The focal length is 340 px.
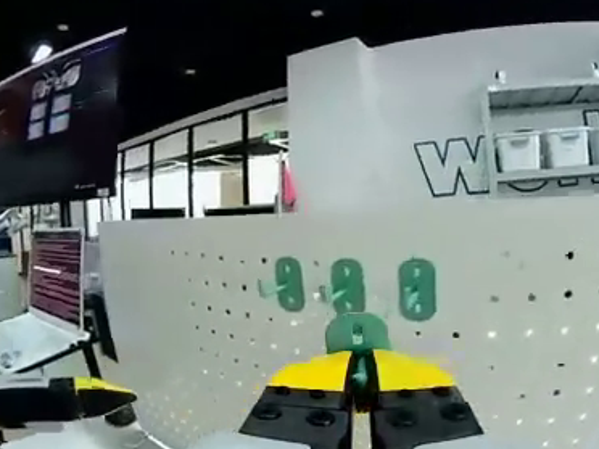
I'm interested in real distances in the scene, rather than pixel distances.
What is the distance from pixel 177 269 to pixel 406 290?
24.2 cm

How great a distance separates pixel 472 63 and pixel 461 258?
8.883ft

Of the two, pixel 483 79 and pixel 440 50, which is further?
pixel 440 50

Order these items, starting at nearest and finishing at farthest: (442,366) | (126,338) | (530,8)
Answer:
(442,366)
(126,338)
(530,8)

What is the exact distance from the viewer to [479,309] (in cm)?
19.8

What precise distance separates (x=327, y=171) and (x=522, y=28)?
2.06 m

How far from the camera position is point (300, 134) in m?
2.92

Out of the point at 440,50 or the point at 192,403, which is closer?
the point at 192,403

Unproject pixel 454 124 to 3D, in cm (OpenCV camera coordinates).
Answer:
(119.1, -76.8, 235.7)

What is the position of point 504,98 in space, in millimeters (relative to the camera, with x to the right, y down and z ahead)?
(1345, -825, 1850)

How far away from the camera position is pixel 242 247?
298mm

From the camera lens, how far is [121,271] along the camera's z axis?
42.8 centimetres

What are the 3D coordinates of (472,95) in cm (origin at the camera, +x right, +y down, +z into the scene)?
(132.5, -99.5, 226.0)

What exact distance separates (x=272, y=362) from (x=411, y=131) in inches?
101.74

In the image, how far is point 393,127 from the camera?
8.619ft

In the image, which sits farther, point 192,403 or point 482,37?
point 482,37

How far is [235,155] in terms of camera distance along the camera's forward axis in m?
4.21

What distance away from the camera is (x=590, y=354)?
15.6 centimetres

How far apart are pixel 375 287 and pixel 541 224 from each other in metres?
0.12

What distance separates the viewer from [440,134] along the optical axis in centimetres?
242.5

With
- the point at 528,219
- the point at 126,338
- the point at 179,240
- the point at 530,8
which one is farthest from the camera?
the point at 530,8

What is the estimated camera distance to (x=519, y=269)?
183mm

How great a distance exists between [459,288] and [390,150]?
8.545ft
